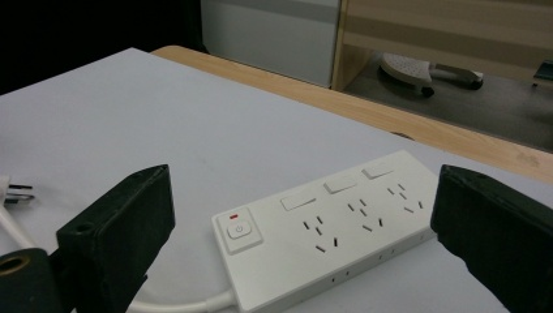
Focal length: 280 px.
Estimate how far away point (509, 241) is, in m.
0.066
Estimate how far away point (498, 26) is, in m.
1.079
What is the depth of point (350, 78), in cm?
176.6
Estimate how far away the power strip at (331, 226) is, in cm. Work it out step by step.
Physical size ≈ 8.7 cm
Opposite edges: (316, 181), (349, 277)
Size in pixels = √((349 - 316)² + (277 - 181)²) = 102 px
Depth = focal length × physical size / size in pixels = 280 × 8.7 / 102 = 23.9 cm
